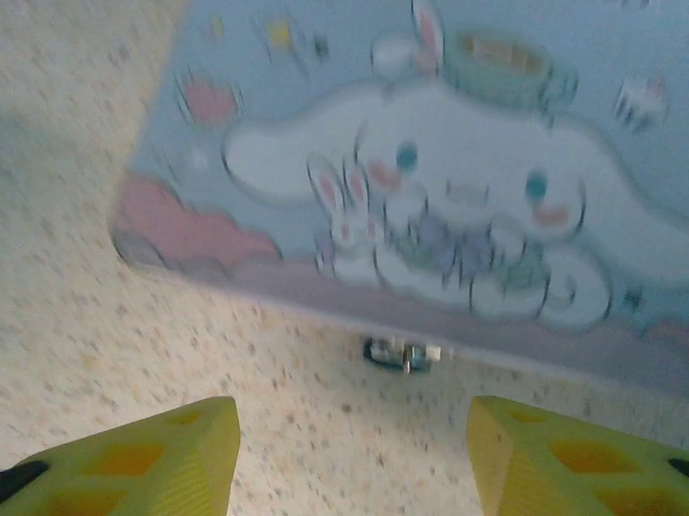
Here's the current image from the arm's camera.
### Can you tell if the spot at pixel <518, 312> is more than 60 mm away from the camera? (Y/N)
Y

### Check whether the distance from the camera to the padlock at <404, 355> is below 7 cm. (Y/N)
N

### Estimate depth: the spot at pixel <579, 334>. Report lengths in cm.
Roughly 10.2 cm from the viewpoint.

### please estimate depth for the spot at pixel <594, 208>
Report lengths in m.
Roughly 0.108 m.

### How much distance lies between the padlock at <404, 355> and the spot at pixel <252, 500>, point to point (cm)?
I get 8.3 cm.

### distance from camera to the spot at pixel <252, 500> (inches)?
The camera is 6.5 in from the spot at pixel <252, 500>.

